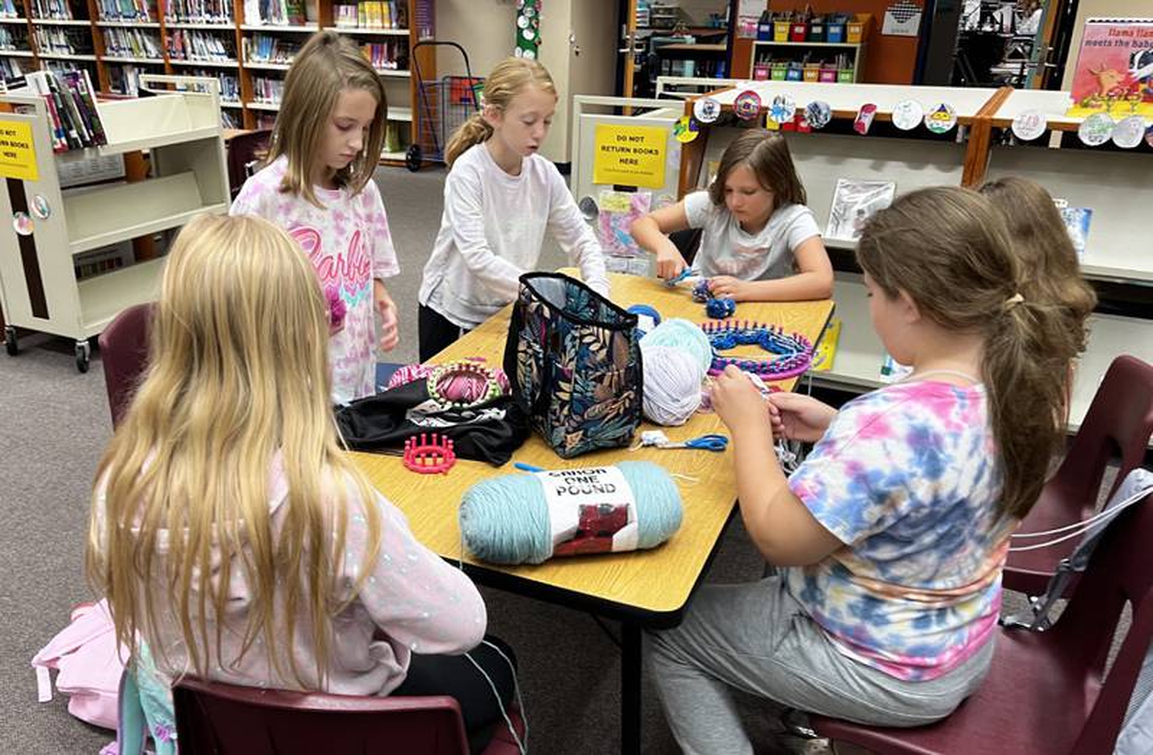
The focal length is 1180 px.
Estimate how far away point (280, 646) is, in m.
1.283
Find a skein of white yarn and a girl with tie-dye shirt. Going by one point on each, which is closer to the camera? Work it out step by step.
Skein of white yarn: at (670, 383), depth ≈ 177.3 cm
Girl with tie-dye shirt: at (335, 199), depth ≈ 211.5 cm
Depths: 177.3 < 211.5
Closer: skein of white yarn
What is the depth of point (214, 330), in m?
1.253
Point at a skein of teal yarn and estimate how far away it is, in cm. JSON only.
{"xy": [526, 513], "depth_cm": 142.4}
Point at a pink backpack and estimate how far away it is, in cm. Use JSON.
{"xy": [84, 664], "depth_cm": 202.1}
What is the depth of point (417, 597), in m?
1.308
